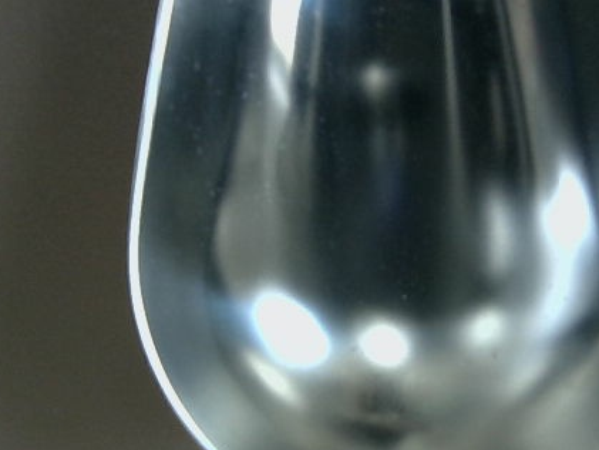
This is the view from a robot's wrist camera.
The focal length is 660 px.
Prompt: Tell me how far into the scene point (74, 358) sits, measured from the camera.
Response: ~167 millimeters

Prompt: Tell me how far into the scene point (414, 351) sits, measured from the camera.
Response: ~140 millimeters

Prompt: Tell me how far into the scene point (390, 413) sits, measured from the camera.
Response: ~134 millimeters

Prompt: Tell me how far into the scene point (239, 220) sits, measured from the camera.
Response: ~142 millimeters

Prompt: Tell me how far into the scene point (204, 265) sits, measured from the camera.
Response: ~139 millimeters

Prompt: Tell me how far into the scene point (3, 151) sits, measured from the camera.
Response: ~155 millimeters

